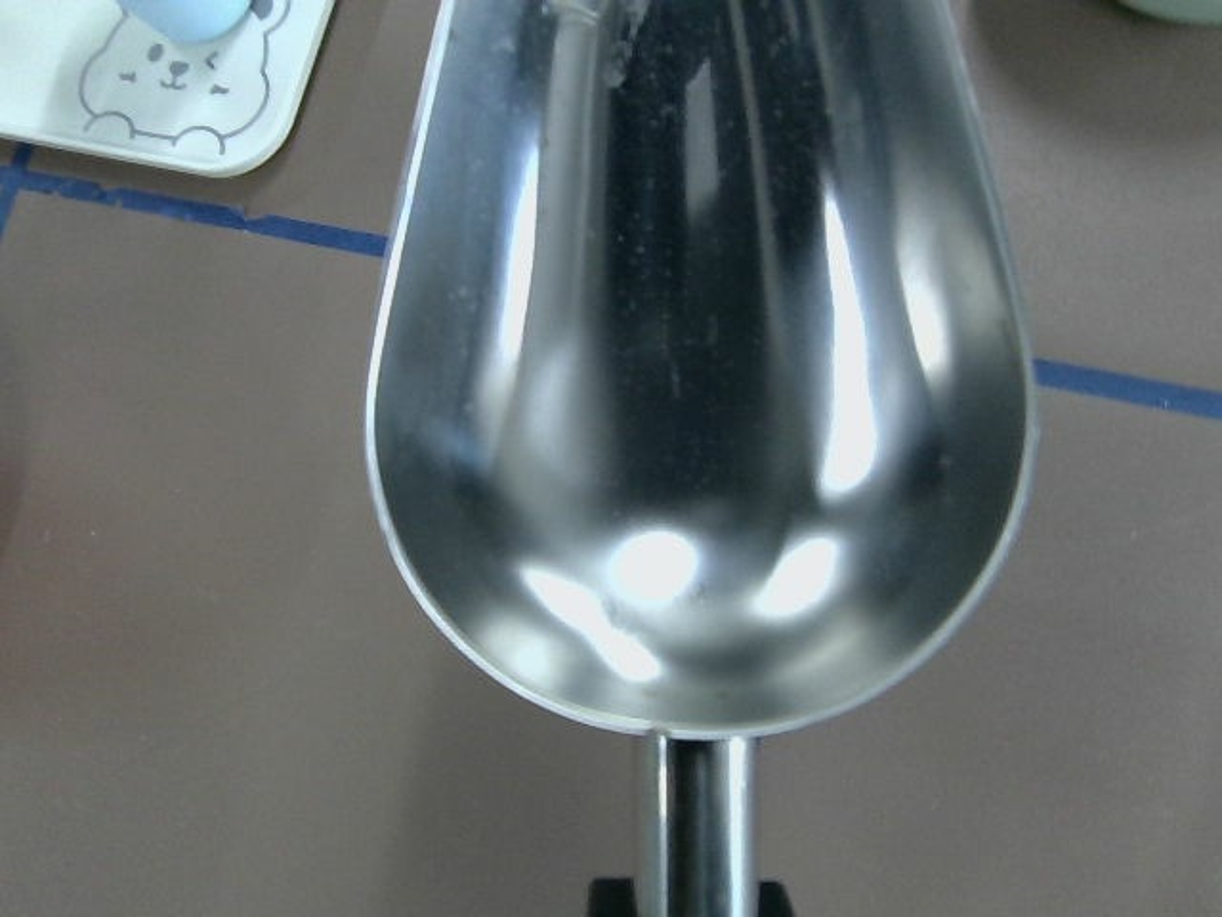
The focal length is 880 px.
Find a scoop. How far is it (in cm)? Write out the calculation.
Position in the image: (701, 419)
Endpoints: (369, 458), (1030, 458)
Size in pixels = 1030 - 369 = 661 px
Physical size: about 11.9 cm
Distance = focal length * physical size / size in pixels = 880 * 11.9 / 661 = 15.8 cm
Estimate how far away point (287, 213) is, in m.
0.387
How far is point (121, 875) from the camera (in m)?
0.347
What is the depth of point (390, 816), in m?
0.334
